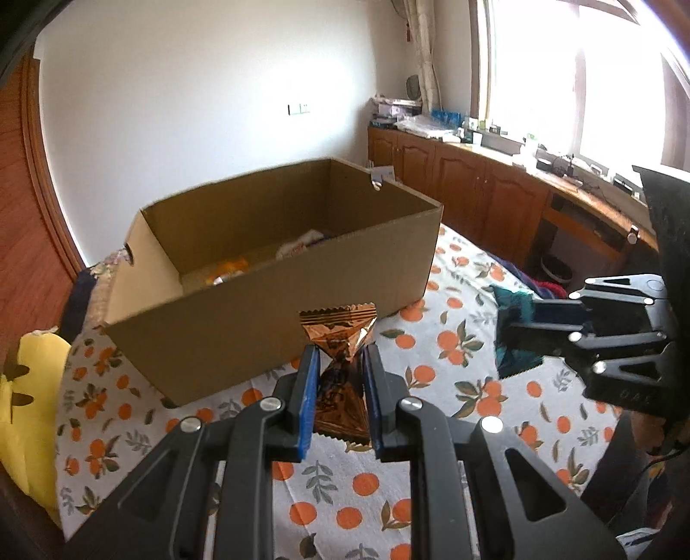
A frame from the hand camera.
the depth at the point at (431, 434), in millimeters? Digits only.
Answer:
64
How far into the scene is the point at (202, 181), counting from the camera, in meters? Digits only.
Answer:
1.577
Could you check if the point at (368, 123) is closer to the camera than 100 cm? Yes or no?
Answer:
no
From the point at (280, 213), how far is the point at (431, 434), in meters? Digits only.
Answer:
0.387
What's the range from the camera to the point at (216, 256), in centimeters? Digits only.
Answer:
37.6
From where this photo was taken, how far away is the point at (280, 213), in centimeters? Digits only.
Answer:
39.6
